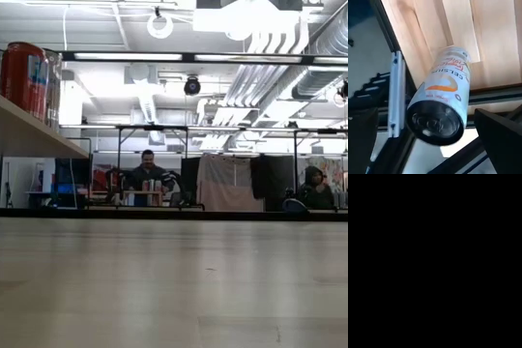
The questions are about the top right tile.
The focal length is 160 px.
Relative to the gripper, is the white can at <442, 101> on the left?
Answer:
no
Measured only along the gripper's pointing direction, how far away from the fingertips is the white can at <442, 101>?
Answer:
roughly 2.5 centimetres
